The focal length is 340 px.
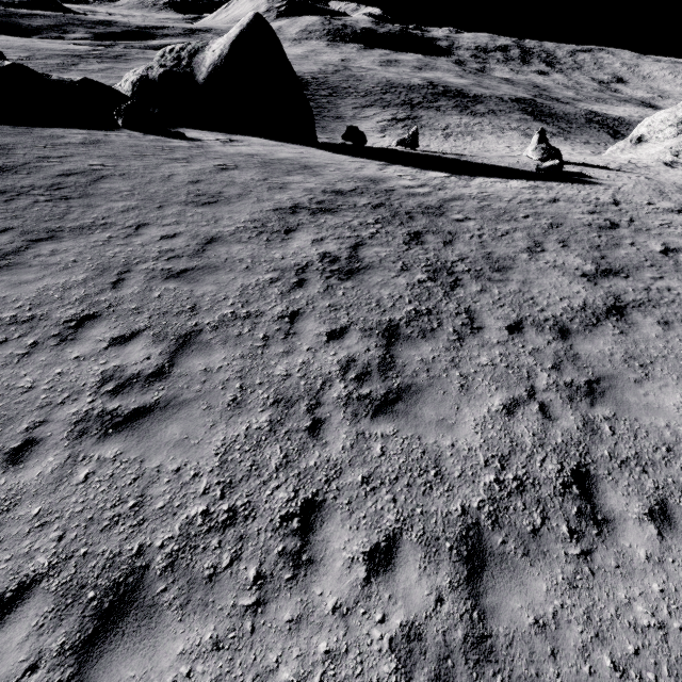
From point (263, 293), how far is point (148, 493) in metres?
4.69

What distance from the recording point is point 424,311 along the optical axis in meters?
7.99

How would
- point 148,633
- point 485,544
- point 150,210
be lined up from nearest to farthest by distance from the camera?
point 148,633
point 485,544
point 150,210

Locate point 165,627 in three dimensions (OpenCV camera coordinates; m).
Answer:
(-1.82, 2.97, 3.54)

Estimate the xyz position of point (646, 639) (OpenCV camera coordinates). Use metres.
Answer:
(3.41, 3.34, 3.81)

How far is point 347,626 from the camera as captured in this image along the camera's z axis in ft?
12.1

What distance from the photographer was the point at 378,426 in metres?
5.57

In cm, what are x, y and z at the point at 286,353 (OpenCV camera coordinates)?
(-107, 24, 662)

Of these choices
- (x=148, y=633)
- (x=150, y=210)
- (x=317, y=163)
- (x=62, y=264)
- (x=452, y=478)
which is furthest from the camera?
(x=317, y=163)

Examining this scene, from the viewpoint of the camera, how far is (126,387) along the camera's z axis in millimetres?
5715

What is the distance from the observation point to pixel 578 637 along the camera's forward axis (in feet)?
12.4

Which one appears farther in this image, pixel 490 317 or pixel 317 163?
pixel 317 163

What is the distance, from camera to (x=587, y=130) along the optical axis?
202ft

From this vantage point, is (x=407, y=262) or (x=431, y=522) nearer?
(x=431, y=522)

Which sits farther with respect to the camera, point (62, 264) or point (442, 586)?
point (62, 264)

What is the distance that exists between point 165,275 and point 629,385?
10.3 metres

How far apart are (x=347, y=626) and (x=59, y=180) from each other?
48.0ft

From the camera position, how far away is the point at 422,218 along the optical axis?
1205 centimetres

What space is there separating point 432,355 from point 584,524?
3505 millimetres

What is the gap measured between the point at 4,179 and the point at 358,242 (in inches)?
452

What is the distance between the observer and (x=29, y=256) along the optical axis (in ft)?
26.6

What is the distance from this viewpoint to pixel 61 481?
14.8ft

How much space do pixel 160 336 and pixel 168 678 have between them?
16.7ft
